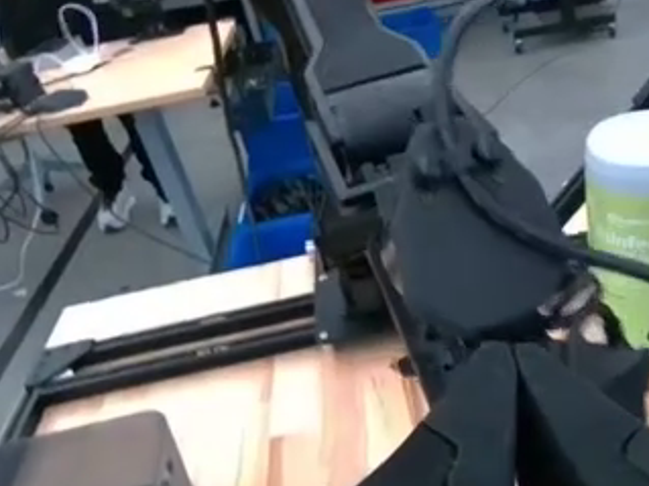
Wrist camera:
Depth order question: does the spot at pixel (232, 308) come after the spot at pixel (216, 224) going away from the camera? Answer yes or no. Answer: no
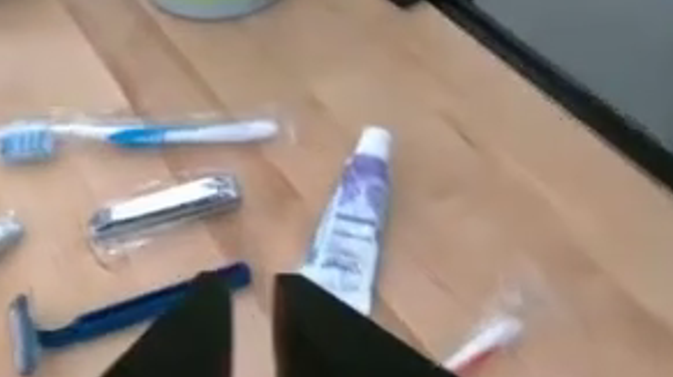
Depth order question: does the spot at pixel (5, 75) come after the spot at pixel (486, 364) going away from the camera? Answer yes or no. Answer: yes
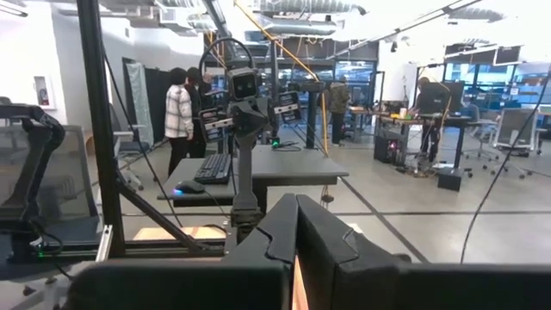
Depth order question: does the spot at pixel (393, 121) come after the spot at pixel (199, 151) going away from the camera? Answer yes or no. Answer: yes
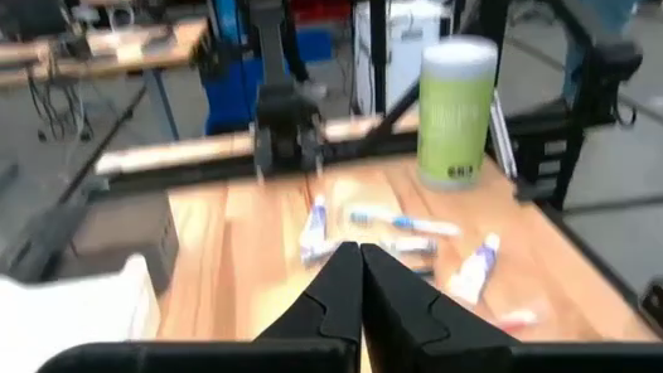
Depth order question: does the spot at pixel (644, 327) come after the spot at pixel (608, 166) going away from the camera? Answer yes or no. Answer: no
